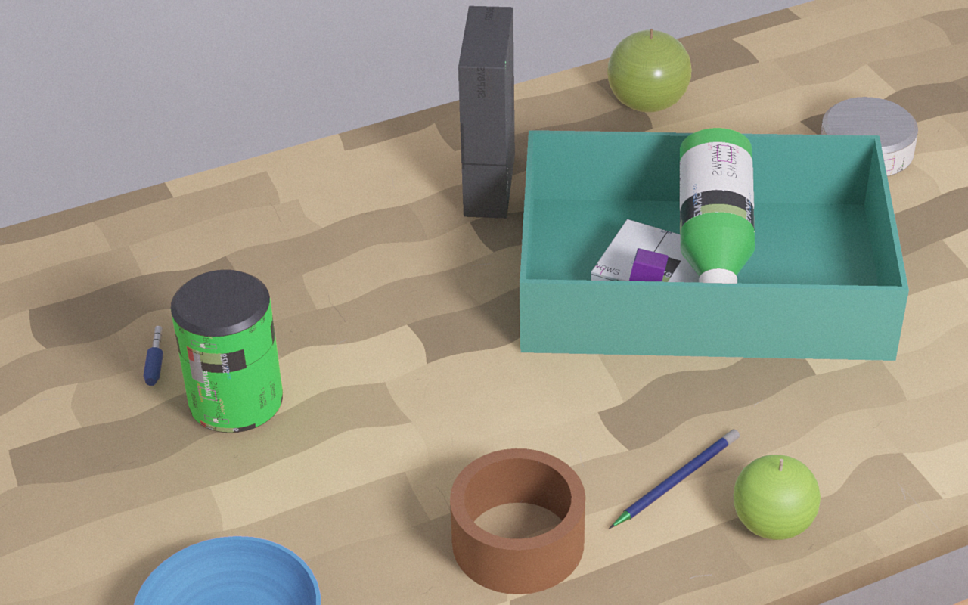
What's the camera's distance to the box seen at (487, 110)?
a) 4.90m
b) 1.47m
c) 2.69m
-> b)
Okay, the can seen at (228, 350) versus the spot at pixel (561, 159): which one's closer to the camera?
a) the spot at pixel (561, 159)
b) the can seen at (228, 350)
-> b)
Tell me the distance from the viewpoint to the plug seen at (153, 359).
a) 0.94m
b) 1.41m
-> b)
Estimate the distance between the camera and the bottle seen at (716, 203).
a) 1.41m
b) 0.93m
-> a)
